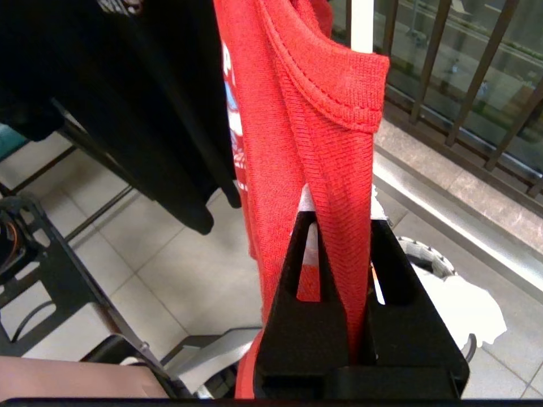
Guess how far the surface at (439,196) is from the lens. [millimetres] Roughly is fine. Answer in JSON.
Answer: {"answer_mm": 1053}
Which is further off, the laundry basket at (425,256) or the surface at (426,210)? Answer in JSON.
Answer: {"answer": "surface at (426,210)"}
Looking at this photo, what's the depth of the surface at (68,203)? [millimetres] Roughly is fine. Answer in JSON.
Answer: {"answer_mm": 1587}
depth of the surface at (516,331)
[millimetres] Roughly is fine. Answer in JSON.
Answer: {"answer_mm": 986}
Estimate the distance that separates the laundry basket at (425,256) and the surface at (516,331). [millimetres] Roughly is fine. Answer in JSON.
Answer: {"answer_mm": 420}
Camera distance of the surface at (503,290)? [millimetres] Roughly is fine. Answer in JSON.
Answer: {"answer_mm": 1038}
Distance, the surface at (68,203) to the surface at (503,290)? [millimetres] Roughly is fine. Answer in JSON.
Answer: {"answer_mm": 1644}
